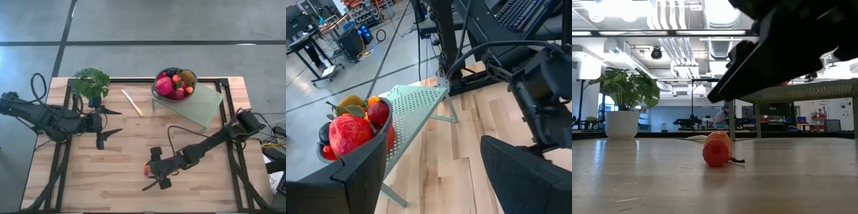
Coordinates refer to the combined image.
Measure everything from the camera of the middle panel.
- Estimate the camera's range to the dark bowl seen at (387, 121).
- Depth: 40.4 cm.
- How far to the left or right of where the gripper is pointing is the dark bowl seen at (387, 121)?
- 7.3 cm left, approximately.
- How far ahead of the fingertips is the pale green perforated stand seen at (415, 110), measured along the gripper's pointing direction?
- Close to 40.1 cm.
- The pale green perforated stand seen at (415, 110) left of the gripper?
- Yep.
